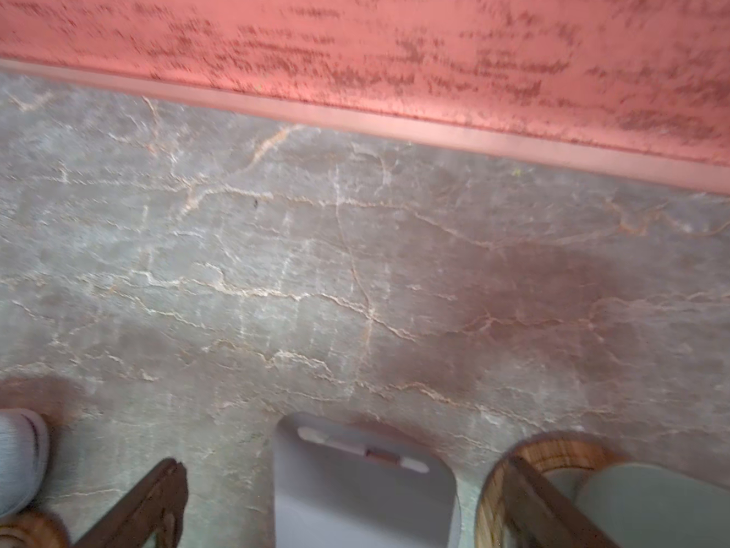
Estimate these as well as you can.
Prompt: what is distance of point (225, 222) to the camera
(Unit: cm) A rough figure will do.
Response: The distance between the lens and point (225, 222) is 27 centimetres.

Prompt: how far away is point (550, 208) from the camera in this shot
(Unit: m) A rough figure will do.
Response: From the lens, point (550, 208) is about 0.24 metres away.

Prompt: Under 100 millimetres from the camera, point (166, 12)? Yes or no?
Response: No

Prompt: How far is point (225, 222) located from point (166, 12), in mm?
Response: Going straight from point (225, 222) to point (166, 12) covers 164 millimetres.

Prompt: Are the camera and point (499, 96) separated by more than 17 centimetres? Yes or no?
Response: Yes

